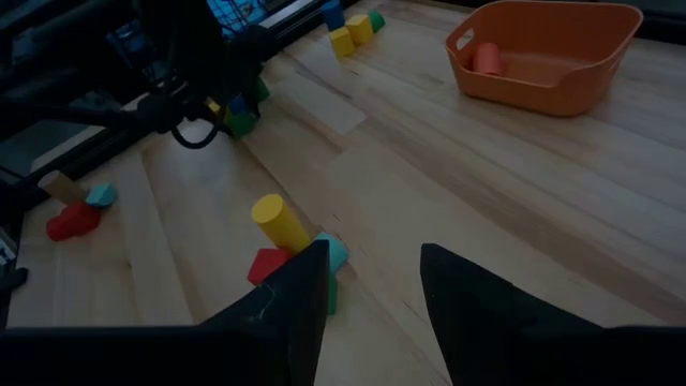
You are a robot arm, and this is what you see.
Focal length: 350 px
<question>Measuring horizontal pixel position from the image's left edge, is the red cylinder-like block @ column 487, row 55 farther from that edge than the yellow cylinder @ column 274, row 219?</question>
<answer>yes</answer>
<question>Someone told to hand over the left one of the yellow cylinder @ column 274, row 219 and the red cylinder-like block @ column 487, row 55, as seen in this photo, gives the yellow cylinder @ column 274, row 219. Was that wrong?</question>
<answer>no</answer>
